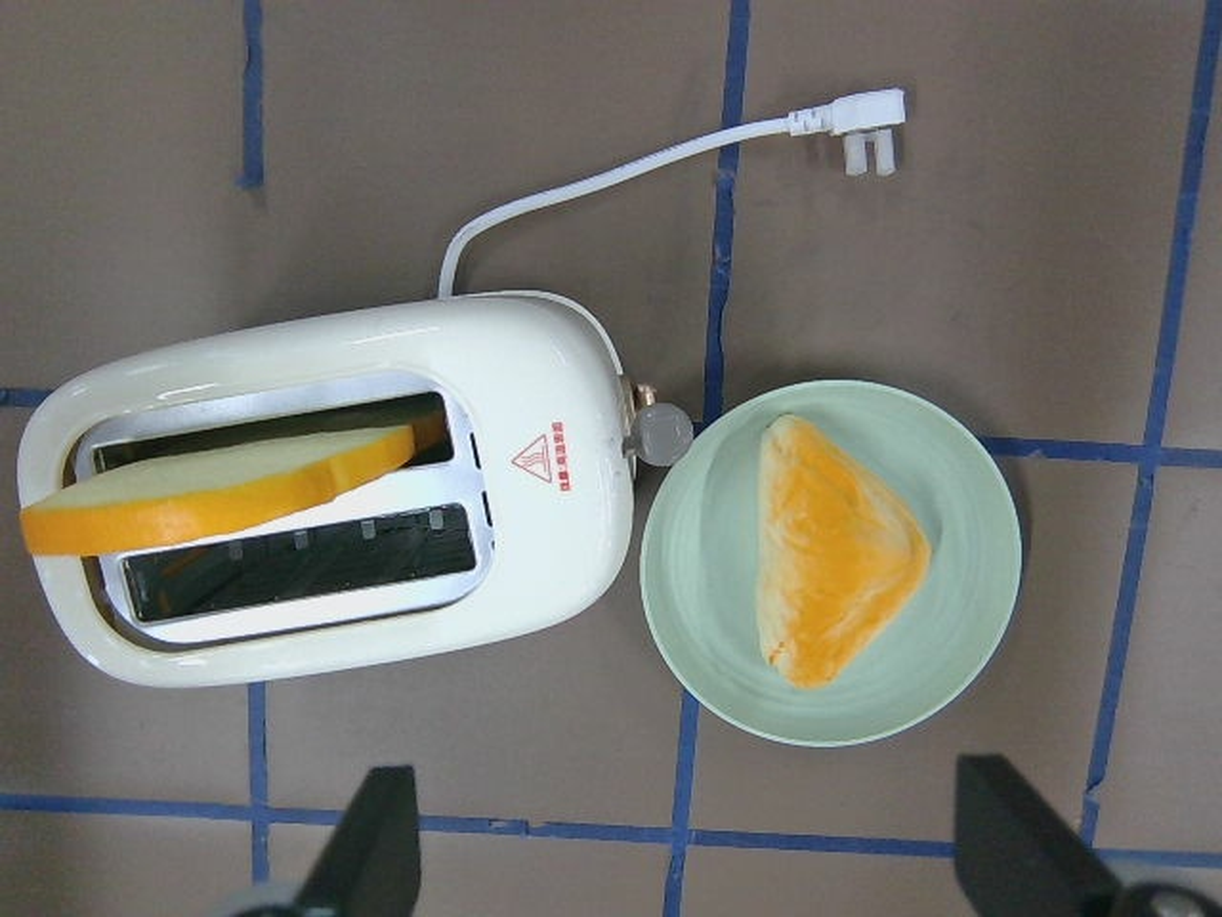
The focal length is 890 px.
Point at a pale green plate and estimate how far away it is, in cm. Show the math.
Location: (955, 658)
Edge pixels: (640, 563), (1022, 563)
Apparent span = 1022 − 640 = 382 px
Actual span ≈ 20.1 cm
Depth = focal length × actual span ÷ apparent span = 890 × 20.1 ÷ 382 = 46.8 cm
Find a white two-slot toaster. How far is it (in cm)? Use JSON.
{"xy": [323, 363], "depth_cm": 31.4}
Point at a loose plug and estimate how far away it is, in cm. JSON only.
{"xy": [862, 136], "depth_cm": 43.4}
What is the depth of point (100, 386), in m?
0.32
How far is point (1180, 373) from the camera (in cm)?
47.2
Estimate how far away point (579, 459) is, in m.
0.32
